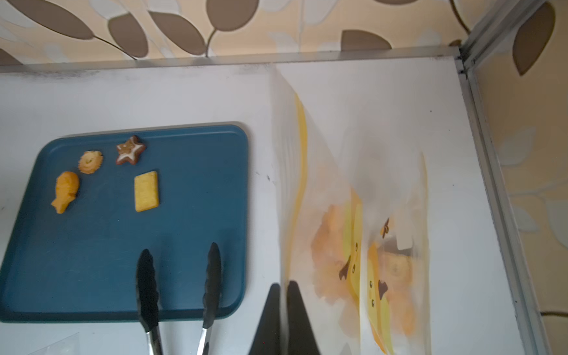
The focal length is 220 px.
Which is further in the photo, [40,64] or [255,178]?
[40,64]

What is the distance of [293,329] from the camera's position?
0.070 meters

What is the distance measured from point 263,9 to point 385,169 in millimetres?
327

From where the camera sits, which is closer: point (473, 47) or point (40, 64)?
point (473, 47)

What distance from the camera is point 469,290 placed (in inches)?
11.51

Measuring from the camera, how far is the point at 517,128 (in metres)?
0.321

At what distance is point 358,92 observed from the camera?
0.389m

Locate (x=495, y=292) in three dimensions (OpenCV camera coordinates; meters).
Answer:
(0.272, 0.138, 0.290)

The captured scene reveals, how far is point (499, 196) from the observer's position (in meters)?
0.331

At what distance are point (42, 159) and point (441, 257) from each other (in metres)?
0.669

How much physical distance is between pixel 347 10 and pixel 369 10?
3.7cm

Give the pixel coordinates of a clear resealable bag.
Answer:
(352, 216)

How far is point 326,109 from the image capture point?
1.256 ft

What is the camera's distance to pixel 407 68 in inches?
15.62

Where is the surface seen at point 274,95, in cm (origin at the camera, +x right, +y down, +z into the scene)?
(-1.8, -14.2, 40.0)

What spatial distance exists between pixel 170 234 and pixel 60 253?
17.8 centimetres

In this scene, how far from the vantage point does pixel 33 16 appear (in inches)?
13.87

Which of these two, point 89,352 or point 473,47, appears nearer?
point 89,352
